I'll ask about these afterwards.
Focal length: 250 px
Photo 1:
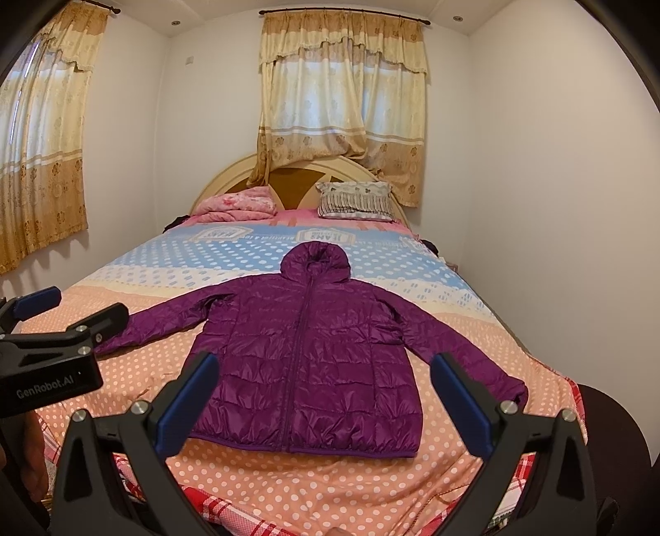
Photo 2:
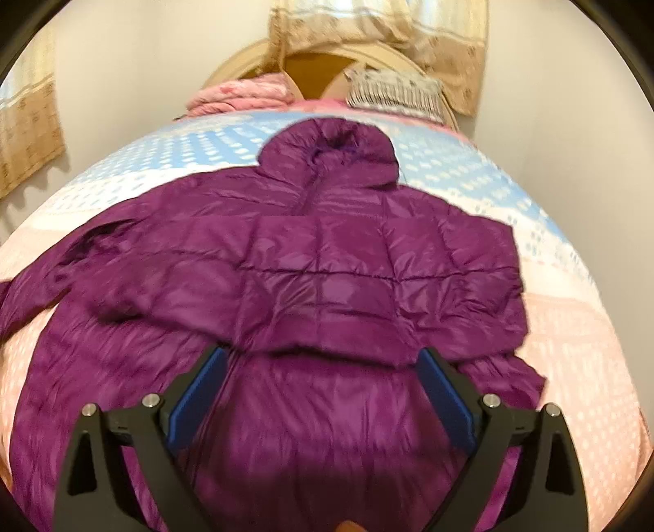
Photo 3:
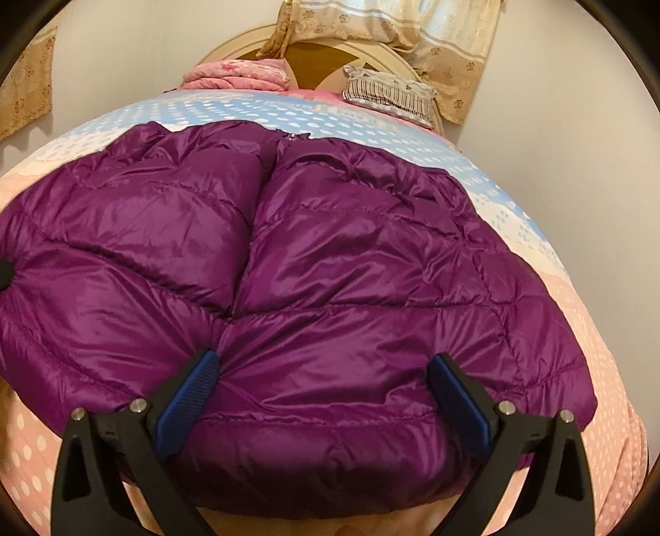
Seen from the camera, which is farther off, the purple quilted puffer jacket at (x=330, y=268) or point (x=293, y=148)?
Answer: The more distant is point (x=293, y=148).
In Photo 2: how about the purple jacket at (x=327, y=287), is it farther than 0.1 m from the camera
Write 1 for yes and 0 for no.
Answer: 1
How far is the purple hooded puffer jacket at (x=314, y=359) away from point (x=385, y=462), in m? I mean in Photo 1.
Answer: ~0.226 m
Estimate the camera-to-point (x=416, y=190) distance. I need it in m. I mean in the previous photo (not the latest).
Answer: Point (x=416, y=190) sits about 0.315 m away.
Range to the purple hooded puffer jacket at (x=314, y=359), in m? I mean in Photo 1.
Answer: Somewhere near 0.448 m.
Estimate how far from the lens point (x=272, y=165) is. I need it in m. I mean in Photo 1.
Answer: Its depth is about 1.931 m.
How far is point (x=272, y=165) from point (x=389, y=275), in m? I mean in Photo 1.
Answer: Around 1.558 m.
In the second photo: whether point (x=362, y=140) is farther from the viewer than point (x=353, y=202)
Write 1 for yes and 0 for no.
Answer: 1
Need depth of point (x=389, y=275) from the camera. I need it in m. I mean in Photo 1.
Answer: 0.877 m or so.
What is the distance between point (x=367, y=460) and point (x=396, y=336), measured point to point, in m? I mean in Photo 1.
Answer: 0.269 m or so.
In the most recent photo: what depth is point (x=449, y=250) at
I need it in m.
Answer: The camera is 0.145 m from point (x=449, y=250).
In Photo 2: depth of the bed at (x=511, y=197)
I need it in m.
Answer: 0.420 m from the camera.
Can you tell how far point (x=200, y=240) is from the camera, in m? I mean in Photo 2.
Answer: It's 0.192 m away.
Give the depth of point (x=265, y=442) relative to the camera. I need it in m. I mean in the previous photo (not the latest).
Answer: That's 0.101 m.
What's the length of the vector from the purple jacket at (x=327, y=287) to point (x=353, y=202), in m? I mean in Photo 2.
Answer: Close to 0.145 m.
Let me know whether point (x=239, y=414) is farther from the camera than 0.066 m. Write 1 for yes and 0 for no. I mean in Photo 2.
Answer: 1
